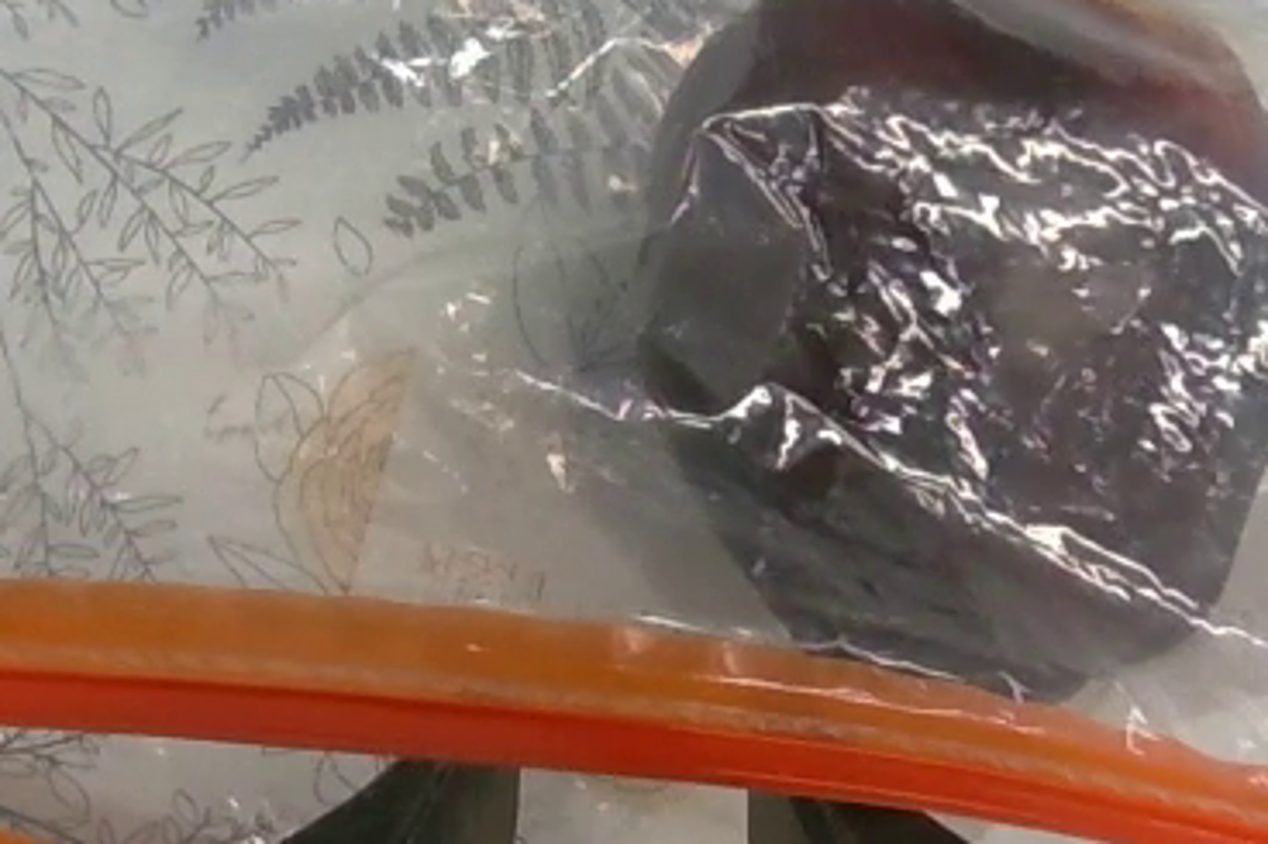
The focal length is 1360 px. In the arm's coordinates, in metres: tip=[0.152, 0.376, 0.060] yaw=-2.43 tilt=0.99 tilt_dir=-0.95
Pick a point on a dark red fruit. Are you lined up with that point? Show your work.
Dark red fruit: at (973, 253)
Where the gripper would land if lowered vertically: (629, 716)
Error right in the image ≈ 0.038 m
Error up in the image ≈ 0.052 m
Image right, in the arm's axes = (cos(yaw), sin(yaw)) = (cos(-2.43), sin(-2.43)) = (-0.757, -0.653)
Image up, in the arm's axes = (-sin(yaw), cos(yaw)) = (0.653, -0.757)
Move = error right × image right + error up × image up = 0.038 × (-0.757, -0.653) + 0.052 × (0.653, -0.757) = (0.005, -0.064) m
New position = tip + move = (0.152, 0.376) + (0.005, -0.064) = (0.157, 0.312) m
Length of the move = √(0.005² + (-0.064)²) = 0.064 m
Lined up (within 0.02 m)? 0.064 ≥ 0.02, so no
